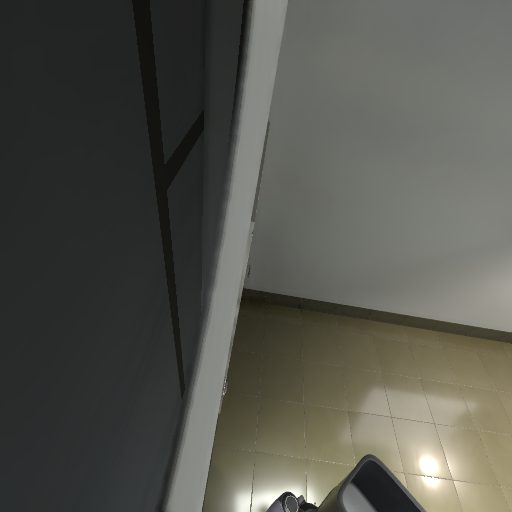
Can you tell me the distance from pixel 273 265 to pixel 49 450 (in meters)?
2.502

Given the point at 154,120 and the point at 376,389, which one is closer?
the point at 154,120

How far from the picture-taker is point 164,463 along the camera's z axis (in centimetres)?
100.7

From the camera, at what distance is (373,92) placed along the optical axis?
164.6cm

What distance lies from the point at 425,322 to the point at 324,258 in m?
1.570

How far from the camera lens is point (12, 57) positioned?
17.2cm

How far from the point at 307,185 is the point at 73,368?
6.598 ft

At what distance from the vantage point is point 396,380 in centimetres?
276.5

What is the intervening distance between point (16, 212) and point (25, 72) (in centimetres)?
9.2

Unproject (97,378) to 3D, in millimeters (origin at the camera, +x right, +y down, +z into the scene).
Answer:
(-205, 159, 361)

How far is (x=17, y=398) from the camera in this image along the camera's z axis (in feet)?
0.738

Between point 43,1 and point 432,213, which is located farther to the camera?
point 432,213

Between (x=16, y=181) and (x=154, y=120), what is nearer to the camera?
(x=16, y=181)

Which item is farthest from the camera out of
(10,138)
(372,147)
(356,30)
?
(372,147)

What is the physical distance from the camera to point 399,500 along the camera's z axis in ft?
3.494

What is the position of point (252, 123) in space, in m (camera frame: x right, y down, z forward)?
(0.000, -0.016, 0.034)

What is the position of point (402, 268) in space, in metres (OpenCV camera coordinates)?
(1.377, 0.118, 2.621)

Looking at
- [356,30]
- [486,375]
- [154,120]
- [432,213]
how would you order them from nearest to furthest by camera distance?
[154,120], [356,30], [432,213], [486,375]

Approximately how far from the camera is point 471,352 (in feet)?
10.273

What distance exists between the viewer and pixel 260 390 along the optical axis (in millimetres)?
2510

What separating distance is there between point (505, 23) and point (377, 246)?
152.8cm

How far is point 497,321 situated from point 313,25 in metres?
3.417

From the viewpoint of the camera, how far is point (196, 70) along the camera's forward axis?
1.870ft
